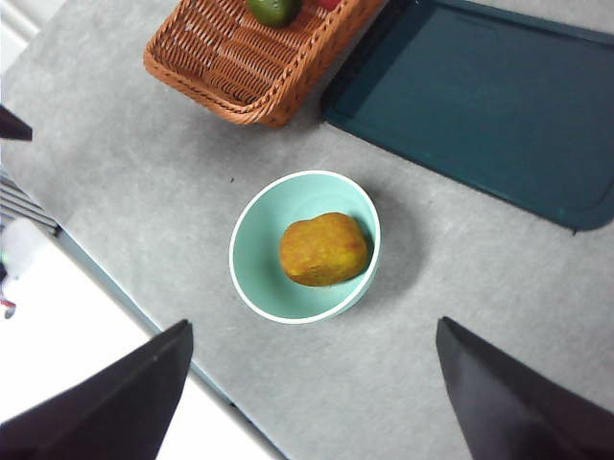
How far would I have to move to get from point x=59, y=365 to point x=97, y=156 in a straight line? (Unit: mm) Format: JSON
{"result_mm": 239}
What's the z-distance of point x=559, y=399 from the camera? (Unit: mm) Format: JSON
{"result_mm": 78}
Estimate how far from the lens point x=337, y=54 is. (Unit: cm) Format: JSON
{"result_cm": 43.6}
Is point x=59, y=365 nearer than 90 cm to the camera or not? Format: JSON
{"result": true}
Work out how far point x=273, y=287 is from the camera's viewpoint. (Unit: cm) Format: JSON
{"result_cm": 34.1}
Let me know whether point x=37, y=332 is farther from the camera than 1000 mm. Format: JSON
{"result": false}
